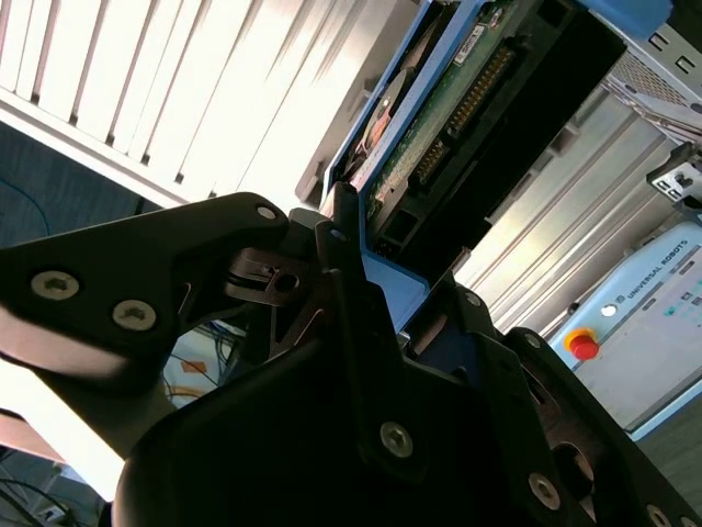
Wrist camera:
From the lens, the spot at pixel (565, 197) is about 46 cm away.
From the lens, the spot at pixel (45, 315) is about 6 cm away.
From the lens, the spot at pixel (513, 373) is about 10 cm away.
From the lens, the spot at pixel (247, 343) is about 133 cm away.
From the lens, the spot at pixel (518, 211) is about 48 cm away.
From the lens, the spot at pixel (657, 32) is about 24 cm away.
